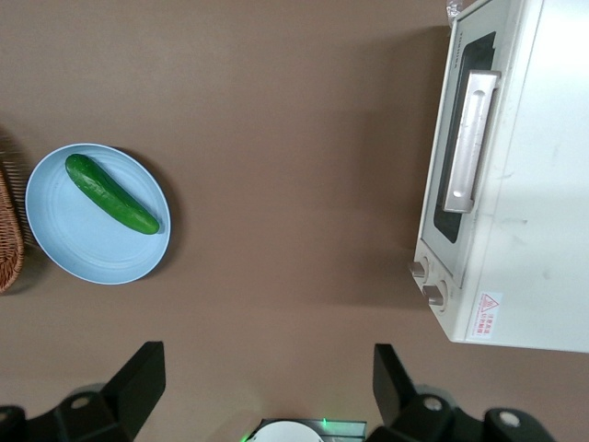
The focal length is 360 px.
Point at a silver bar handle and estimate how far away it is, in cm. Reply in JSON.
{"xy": [481, 83], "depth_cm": 31.9}
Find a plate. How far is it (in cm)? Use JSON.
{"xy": [78, 235], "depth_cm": 56.9}
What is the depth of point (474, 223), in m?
0.34
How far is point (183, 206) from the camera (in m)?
0.56
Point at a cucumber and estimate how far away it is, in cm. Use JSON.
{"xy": [90, 179], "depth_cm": 50.5}
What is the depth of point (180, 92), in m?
0.51
